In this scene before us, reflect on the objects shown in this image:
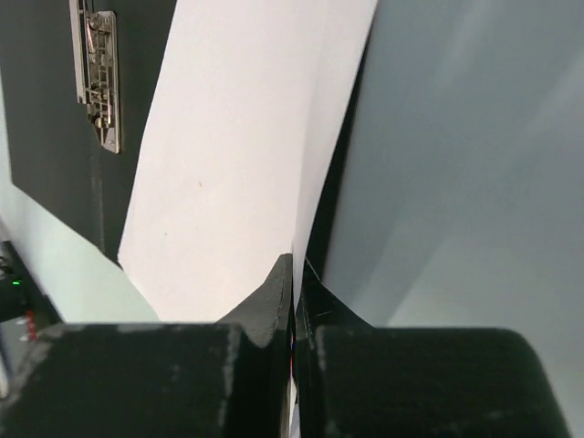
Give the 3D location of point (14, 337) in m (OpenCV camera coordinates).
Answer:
(-0.498, 0.205, 0.622)

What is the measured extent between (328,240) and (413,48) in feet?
0.289

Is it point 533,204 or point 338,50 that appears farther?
point 338,50

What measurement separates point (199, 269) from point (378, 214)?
143 mm

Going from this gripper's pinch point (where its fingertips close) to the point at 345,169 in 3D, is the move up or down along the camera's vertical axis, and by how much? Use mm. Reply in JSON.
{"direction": "up", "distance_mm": 40}

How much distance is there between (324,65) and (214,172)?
95 millimetres

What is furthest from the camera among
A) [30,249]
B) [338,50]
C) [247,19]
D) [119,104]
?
[30,249]

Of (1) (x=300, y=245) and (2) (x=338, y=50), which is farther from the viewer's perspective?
(1) (x=300, y=245)

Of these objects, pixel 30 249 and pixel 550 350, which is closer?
pixel 550 350

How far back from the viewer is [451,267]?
0.137m

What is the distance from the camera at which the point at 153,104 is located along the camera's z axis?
242 millimetres

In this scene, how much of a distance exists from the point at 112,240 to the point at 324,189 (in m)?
0.242

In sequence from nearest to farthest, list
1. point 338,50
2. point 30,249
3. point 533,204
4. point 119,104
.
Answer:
point 533,204 → point 338,50 → point 119,104 → point 30,249

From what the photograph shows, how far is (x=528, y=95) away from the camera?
112 millimetres

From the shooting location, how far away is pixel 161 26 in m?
0.220

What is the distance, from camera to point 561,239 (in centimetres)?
11.3

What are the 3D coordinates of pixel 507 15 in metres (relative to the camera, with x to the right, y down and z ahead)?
(0.067, -0.065, 0.111)

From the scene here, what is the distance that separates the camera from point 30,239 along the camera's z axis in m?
0.494

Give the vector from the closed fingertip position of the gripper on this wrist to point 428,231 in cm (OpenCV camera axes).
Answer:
(5.3, -1.3, -0.9)

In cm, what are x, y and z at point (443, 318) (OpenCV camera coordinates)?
(5.9, 3.9, 14.3)

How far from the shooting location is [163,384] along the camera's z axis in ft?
0.101

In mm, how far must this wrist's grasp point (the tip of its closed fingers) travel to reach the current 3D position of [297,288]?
46

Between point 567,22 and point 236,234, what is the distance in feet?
0.566

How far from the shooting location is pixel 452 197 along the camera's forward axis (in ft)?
0.433

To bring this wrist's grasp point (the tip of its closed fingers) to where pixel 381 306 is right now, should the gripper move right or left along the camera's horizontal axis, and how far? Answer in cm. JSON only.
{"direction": "right", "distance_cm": 4.0}

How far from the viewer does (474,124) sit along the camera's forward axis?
0.123 m

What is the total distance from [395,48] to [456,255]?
82mm
